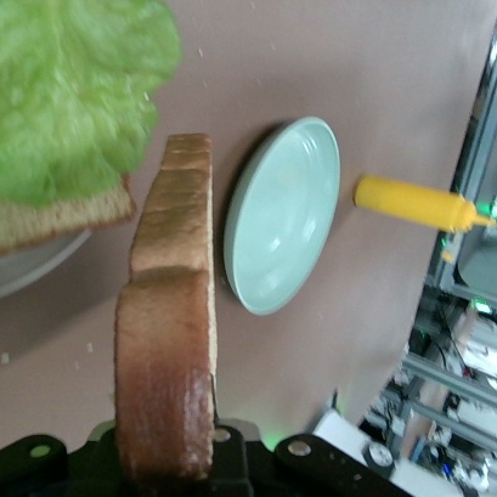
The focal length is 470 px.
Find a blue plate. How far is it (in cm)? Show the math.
Position in the image: (284, 198)
Endpoints: (249, 308), (312, 118)
Span in pixels = √((312 - 249)² + (308 - 118)²) = 200 px
True span ≈ 19.7 cm
Depth = focal length · true span / span in pixels = 470 · 19.7 / 200 = 46.3 cm
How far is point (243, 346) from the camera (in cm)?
53.7
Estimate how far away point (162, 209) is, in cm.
11.3
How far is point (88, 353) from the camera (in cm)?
33.6
